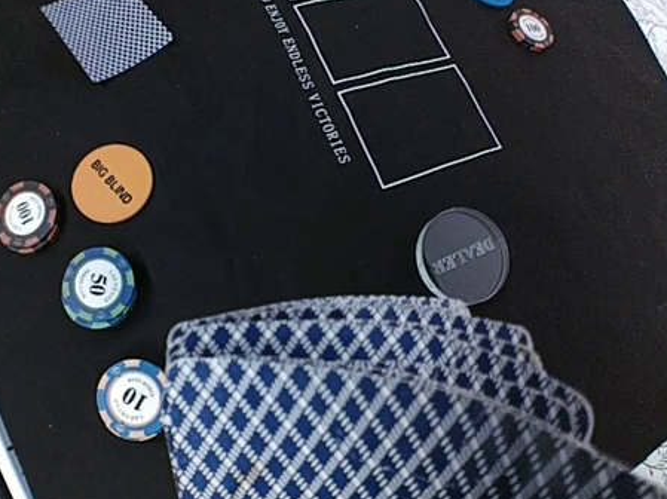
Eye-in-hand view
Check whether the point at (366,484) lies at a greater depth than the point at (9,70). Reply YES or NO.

NO.

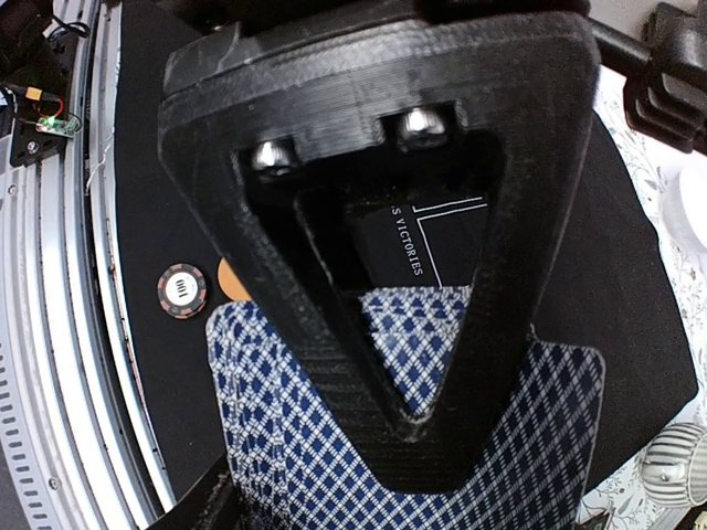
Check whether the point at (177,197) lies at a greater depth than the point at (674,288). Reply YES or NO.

NO.

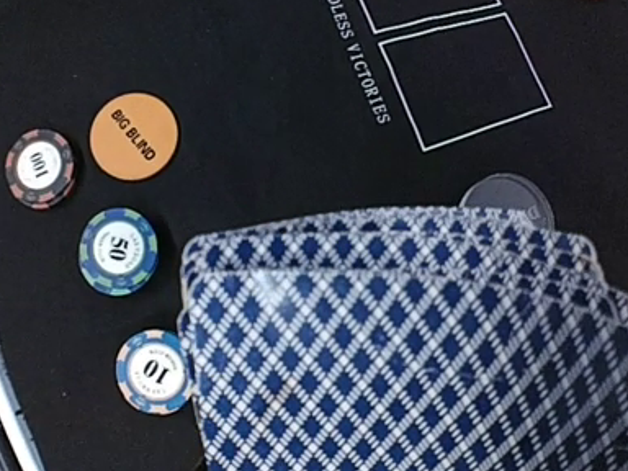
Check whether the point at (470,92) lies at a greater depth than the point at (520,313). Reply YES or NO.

YES.

